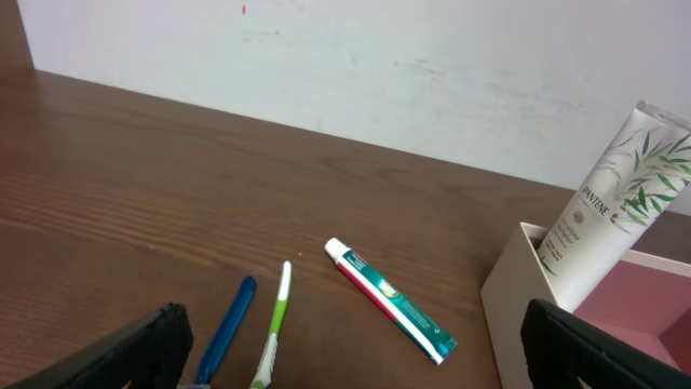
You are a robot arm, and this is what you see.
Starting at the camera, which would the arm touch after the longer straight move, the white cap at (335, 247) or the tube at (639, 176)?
The white cap
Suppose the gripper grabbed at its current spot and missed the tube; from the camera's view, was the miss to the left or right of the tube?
Left
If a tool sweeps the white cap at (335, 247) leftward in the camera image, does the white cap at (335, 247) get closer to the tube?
No
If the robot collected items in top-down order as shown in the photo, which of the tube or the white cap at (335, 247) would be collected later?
The white cap
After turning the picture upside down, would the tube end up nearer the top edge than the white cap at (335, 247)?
No
